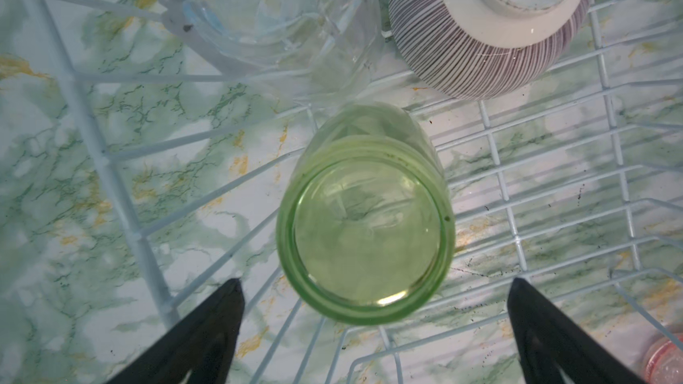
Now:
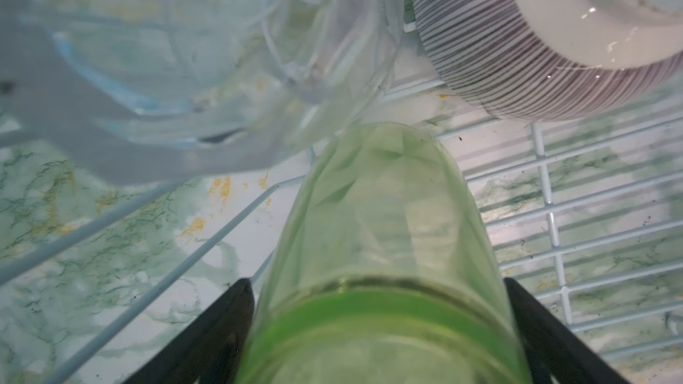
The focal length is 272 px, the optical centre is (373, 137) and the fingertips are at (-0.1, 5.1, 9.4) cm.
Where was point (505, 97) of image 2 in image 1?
[450, 75]
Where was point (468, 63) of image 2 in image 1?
[424, 51]
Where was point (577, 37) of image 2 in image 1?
[484, 28]
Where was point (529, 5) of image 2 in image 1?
[454, 9]
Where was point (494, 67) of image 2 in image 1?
[440, 51]
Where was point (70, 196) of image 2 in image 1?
[111, 175]
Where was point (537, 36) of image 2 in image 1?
[461, 28]
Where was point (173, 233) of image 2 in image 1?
[195, 207]
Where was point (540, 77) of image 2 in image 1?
[467, 56]
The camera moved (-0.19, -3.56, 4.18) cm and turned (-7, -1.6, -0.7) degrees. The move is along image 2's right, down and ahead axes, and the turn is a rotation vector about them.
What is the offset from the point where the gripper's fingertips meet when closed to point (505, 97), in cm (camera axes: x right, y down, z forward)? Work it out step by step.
Match in image 1: (450, 75)
Lens distortion: small
Corrected for the turn = (450, 75) rotated by (7, 1.6, 0.7) degrees = (462, 39)
Disparity in y = 39 - 97 = -58 px
Pixels from centre = 39 - 137 = -98 px
Depth = (focal length * move down - pixels from centre * move ahead) / disparity = (272 * (-3.56) - (-98) * 4.18) / (-58) = (-968.32 - (-409.64)) / (-58) = -558.68 / (-58) = 9.6 cm
Right of the camera = (x - centre x) * depth / focal length = (505 - 373) * 9.6 / 272 = 4.7 cm
Down from the camera = (y - centre y) * depth / focal length = (97 - 137) * 9.6 / 272 = -1.4 cm
Offset = (right, down, depth) - fingertips = (4.7, -1.4, 9.6) - (-0.1, 5.1, 9.4) = (4.8, -6.5, 0.2) cm
Would closing now pinch that exact spot? no
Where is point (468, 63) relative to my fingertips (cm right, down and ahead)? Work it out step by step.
Match in image 1: (424, 51)
Lens distortion: small
Corrected for the turn = (424, 51) rotated by (7, 1.6, 0.7) degrees = (436, 13)
Disparity in y = 13 - 63 = -50 px
Pixels from centre = 13 - 137 = -124 px
Depth = (focal length * move down - pixels from centre * move ahead) / disparity = (272 * (-3.56) - (-124) * 4.18) / (-50) = (-968.32 - (-518.32)) / (-50) = -450 / (-50) = 9.0 cm
Right of the camera ~ 3.1 cm
Down from the camera ~ -2.3 cm
Offset = (right, down, depth) - fingertips = (3.1, -2.3, 9.0) - (-0.1, 5.1, 9.4) = (3.2, -7.4, -0.4) cm
Would closing now pinch that exact spot? no
